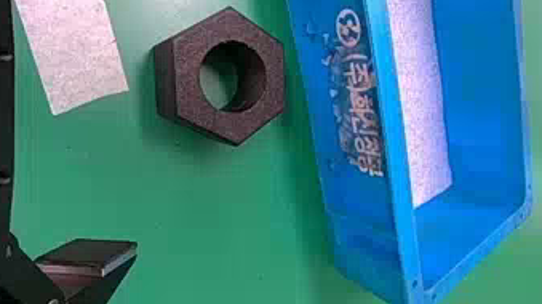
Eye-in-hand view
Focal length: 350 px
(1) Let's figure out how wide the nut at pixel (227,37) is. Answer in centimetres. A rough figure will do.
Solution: Approx. 9 cm.
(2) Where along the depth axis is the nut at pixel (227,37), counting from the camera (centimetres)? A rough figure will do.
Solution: Approx. 24 cm.
